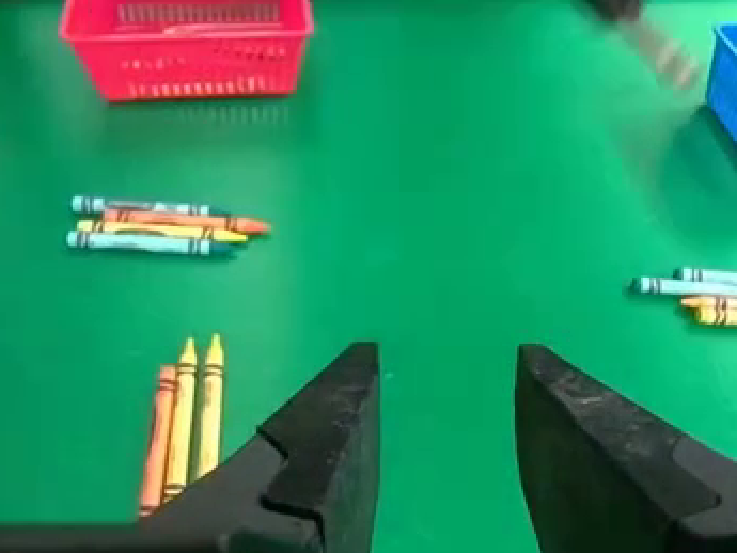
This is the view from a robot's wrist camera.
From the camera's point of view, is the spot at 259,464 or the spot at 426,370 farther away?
Depth comparison of the spot at 426,370 and the spot at 259,464: the farther is the spot at 426,370.
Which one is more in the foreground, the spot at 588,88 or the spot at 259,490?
Looking at the spot at 588,88 and the spot at 259,490, the camera sits closer to the spot at 259,490.
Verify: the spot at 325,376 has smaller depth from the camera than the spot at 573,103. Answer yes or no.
yes
